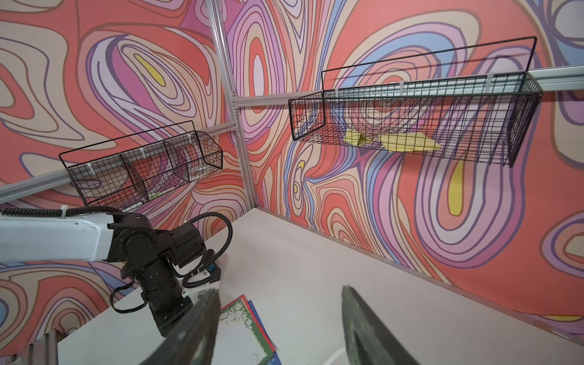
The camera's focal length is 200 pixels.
how far away is the spot at (x=395, y=226) from the camera in this shot
Options: 60.6 centimeters | 32.5 centimeters | 9.4 centimeters | 17.4 centimeters

60.6 centimeters

is the spot at (x=203, y=300) closer than 20 centimeters to the camera
Options: No | Yes

Yes

Camera-to-spot at (x=88, y=61) range?
Options: 52.0 centimeters | 20.4 centimeters | 32.6 centimeters

52.0 centimeters

I'd like the distance from the camera to the spot at (x=477, y=37).
Options: 19.6 centimeters | 36.6 centimeters

36.6 centimeters

From where this photo was taken, how far away is the spot at (x=188, y=341)?
Options: 12.4 centimeters | 6.5 centimeters

6.5 centimeters

Tell me whether the spot at (x=153, y=249) is closer to the camera than the spot at (x=128, y=155).
Options: Yes | No

Yes

